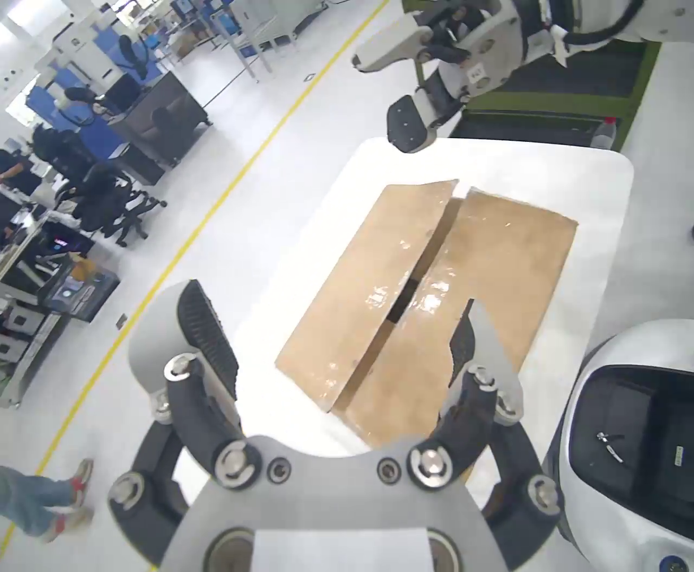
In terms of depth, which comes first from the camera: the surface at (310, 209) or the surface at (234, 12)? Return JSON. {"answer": "surface at (310, 209)"}
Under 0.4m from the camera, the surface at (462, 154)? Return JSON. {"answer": false}
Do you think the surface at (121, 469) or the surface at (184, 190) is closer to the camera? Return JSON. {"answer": "surface at (121, 469)"}
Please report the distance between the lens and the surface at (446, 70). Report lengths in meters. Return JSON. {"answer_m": 0.22}
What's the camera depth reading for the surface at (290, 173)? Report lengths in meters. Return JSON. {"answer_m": 1.97}
